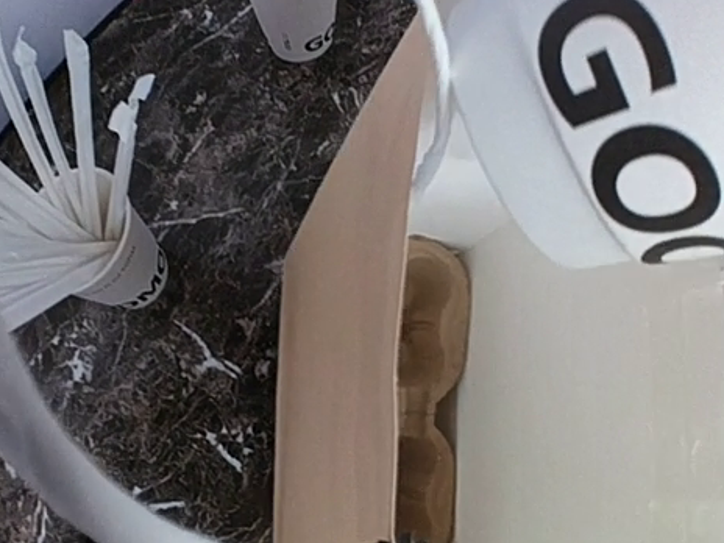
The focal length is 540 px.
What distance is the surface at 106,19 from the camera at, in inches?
Around 20.5 in.
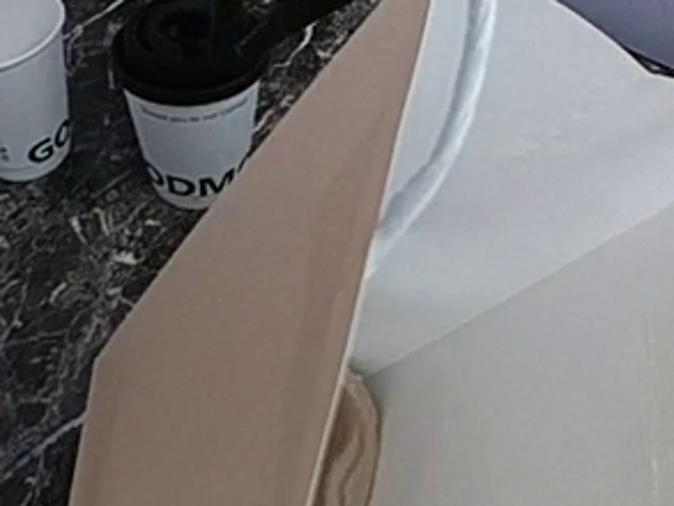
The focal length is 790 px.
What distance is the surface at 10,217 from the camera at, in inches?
Around 19.0 in.
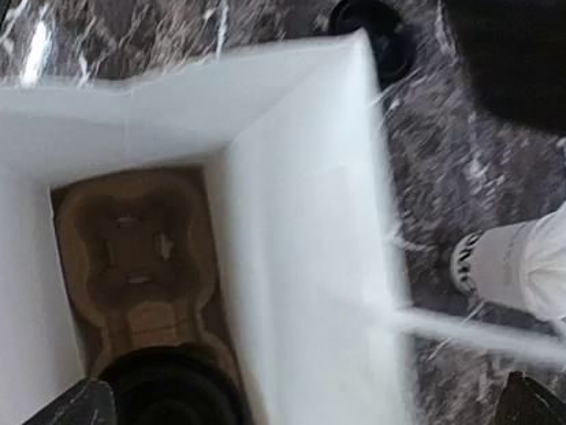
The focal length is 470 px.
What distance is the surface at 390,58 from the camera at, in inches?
Around 16.1 in.
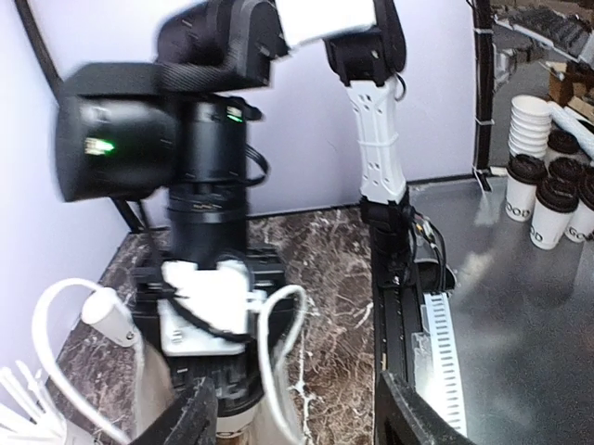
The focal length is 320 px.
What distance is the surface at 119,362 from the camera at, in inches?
Around 21.3 in.
